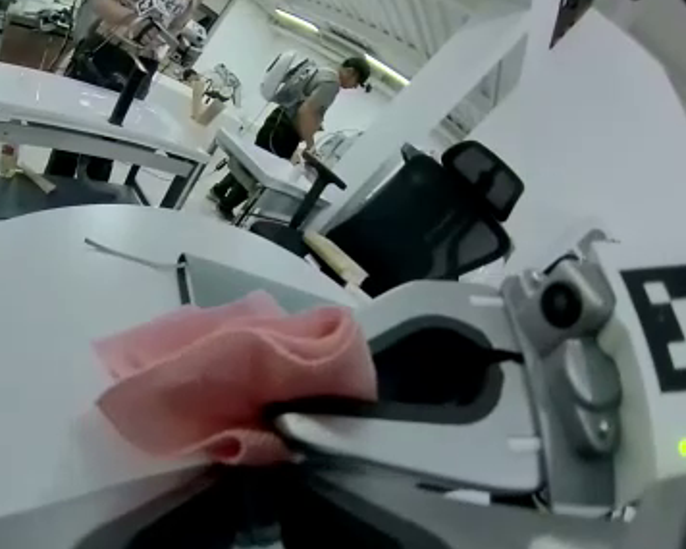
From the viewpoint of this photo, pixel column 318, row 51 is 190.3 inches away.
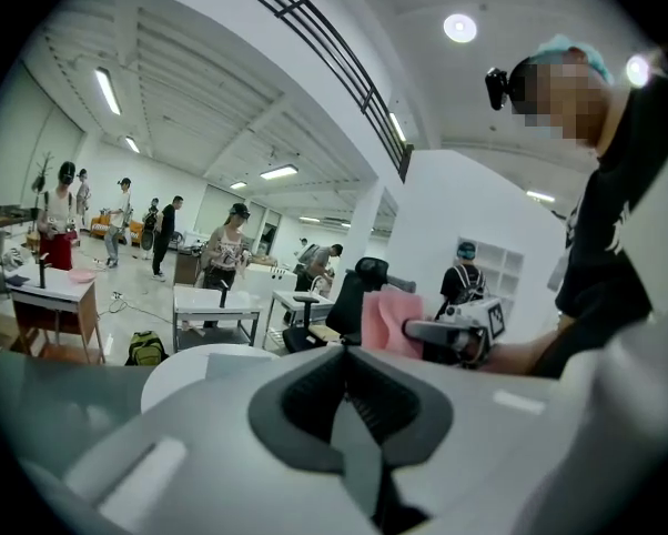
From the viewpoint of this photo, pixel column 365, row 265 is 58.4 inches away.
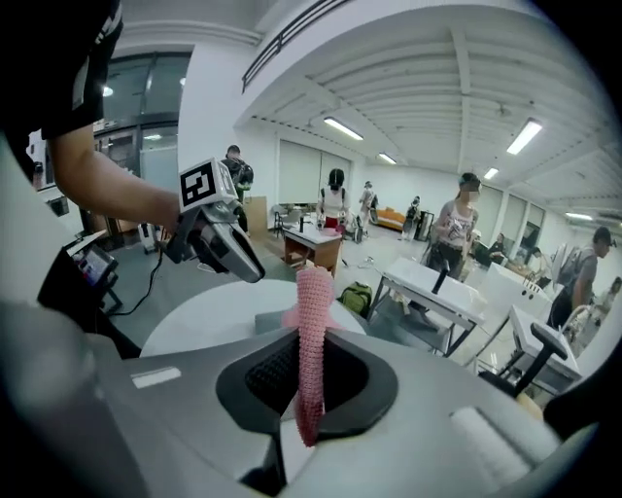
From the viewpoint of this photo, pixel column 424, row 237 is 175.5 inches away.
